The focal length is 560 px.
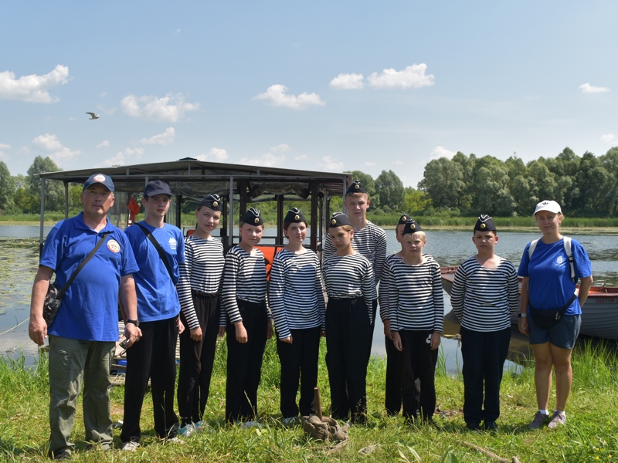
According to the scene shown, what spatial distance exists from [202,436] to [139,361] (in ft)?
1.98

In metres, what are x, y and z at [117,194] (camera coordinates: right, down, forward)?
(-3.81, -0.74, 11.10)

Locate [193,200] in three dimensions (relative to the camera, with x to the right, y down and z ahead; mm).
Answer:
(-2603, -705, 12600)

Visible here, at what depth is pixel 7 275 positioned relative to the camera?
56.6ft

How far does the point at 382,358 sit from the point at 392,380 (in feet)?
13.2

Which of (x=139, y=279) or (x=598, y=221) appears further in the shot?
(x=598, y=221)

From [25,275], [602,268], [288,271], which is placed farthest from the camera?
[602,268]

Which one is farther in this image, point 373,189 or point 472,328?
point 373,189

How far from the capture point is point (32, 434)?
3.83 m

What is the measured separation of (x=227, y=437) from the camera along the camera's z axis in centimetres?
341

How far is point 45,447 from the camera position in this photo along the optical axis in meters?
3.34

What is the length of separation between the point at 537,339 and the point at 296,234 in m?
1.89

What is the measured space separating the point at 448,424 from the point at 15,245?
30.3m

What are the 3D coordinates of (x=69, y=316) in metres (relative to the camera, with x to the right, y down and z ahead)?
(-1.34, 0.48, 3.11)

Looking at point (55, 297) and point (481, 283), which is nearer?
point (55, 297)

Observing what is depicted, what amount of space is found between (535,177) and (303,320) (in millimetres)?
56124

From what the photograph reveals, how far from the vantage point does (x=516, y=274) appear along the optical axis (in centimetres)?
400

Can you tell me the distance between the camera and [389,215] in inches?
1785

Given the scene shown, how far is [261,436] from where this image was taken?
3425 mm

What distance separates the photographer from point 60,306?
312 centimetres

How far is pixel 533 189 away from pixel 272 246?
48.2m

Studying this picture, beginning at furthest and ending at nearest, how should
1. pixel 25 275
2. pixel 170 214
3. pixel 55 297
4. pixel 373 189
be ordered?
1. pixel 373 189
2. pixel 25 275
3. pixel 170 214
4. pixel 55 297

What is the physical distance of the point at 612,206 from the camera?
5127 centimetres
